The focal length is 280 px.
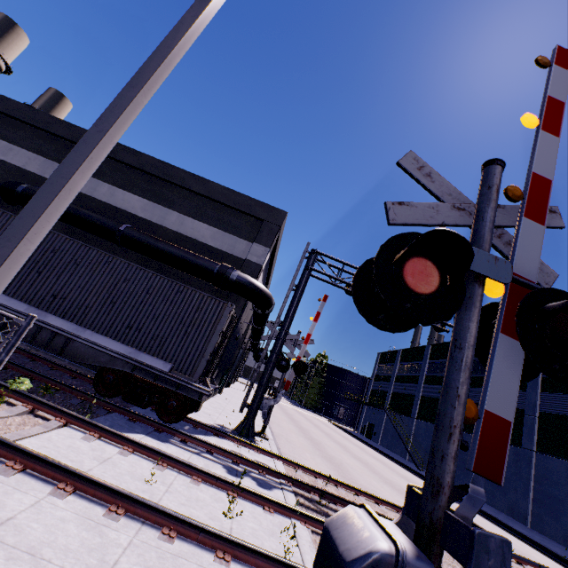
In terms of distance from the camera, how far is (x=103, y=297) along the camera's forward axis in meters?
8.92

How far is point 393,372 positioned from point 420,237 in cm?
4979

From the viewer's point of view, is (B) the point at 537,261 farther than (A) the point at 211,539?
No

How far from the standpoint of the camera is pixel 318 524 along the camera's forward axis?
5.96 meters

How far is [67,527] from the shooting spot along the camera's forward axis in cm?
330

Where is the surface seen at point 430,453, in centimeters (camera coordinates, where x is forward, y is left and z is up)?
(210, -108, -125)

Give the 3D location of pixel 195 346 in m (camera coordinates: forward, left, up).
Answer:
(8.84, 2.75, -1.95)

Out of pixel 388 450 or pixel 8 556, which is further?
pixel 388 450

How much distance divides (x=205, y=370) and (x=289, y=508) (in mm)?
4621

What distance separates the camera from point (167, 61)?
328 cm

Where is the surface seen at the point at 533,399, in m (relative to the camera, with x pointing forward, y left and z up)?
(22.69, -19.96, -9.25)

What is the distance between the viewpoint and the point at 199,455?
24.1 ft

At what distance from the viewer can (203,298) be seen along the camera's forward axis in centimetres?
927

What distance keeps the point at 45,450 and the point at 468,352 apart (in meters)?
6.32

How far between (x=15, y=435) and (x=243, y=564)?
4.29m

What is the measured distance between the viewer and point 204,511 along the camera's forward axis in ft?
15.8

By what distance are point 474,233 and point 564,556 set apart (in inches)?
876

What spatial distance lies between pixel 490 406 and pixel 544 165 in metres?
2.67

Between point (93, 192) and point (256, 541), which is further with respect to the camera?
point (93, 192)

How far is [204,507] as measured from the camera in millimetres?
4965

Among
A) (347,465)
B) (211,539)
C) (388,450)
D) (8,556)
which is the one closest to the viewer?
(8,556)

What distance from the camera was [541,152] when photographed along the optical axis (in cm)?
312

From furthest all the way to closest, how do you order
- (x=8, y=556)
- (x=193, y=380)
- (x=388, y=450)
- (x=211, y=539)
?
1. (x=388, y=450)
2. (x=193, y=380)
3. (x=211, y=539)
4. (x=8, y=556)
